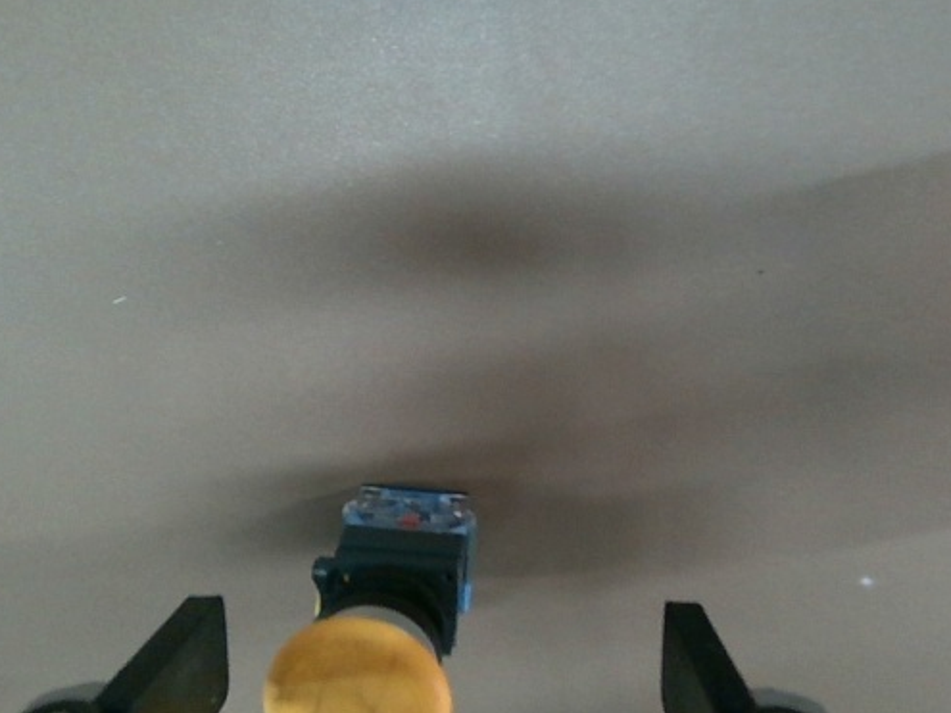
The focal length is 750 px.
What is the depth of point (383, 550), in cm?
19.0
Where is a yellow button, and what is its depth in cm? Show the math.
Position in the image: (356, 692)
Edges: (264, 702), (450, 702)
Apparent size = 450 − 264 = 186 px
Actual size ≈ 3.8 cm
Depth = focal length × actual size / apparent size = 750 × 3.8 / 186 = 15.3 cm
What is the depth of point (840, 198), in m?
0.200
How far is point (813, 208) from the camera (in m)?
0.201
